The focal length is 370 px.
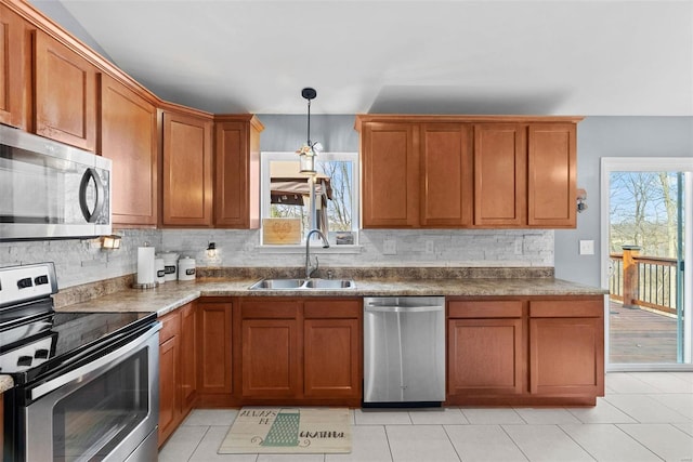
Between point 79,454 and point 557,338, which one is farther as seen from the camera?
point 557,338

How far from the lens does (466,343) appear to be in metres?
2.74

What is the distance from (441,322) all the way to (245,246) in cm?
185

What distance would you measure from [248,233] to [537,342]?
2534mm

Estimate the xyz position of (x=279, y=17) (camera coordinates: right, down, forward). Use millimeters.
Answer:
(-391, -1253, 2193)

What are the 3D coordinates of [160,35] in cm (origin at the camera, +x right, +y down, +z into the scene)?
(-116, -123, 234)

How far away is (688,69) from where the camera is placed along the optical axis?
2.73 meters

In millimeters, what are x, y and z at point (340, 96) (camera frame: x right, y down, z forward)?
(-49, -1112, 3092)

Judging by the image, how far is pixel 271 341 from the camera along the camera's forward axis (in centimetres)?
271

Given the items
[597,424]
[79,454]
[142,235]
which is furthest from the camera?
[142,235]

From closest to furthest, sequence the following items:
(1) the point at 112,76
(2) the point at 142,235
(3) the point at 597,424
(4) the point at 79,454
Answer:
(4) the point at 79,454 < (1) the point at 112,76 < (3) the point at 597,424 < (2) the point at 142,235

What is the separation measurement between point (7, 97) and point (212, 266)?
6.80 feet

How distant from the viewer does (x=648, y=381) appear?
3283 mm

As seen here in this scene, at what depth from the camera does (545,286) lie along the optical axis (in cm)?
289

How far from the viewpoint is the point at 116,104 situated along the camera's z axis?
2217 millimetres

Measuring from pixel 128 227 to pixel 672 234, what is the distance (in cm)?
467

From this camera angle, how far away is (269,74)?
2.76 meters

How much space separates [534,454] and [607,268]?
2.06 m

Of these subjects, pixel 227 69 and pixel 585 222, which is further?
pixel 585 222

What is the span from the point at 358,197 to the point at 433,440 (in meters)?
2.03

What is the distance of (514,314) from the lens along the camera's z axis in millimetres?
2734

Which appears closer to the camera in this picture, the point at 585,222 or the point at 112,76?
the point at 112,76

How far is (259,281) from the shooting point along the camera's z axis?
3.12 m
